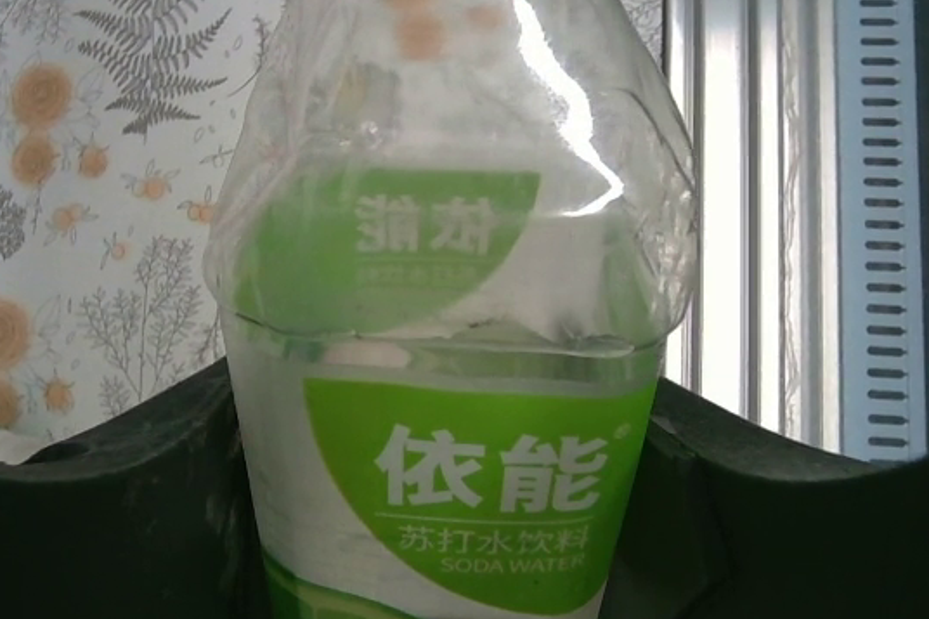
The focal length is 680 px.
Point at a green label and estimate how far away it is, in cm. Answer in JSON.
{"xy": [498, 491], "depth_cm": 7.6}
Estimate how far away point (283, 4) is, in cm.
40.6
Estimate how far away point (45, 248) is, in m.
0.405
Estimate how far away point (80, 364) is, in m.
0.393
